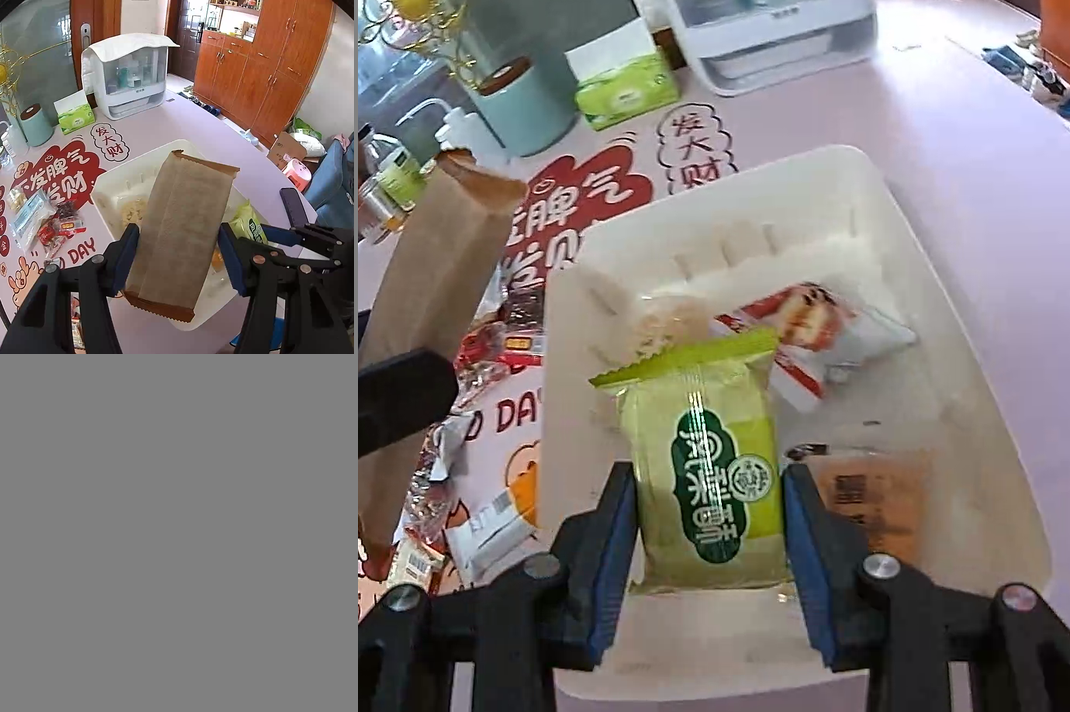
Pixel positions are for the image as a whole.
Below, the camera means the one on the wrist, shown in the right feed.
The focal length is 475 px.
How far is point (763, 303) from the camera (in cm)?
29.1
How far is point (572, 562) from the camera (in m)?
0.08
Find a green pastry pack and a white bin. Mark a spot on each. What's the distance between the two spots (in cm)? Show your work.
Green pastry pack: at (703, 461), depth ~ 11.0 cm
White bin: at (915, 387), depth ~ 29.1 cm
Difference in the image plane ~ 13.7 cm
Depth difference = 29.1 - 11.0 = 18.1 cm
Distance = sqrt(difference in the image plane**2 + depth difference**2) = sqrt(13.7**2 + 18.1**2) = 22.7 cm
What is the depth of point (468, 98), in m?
0.63
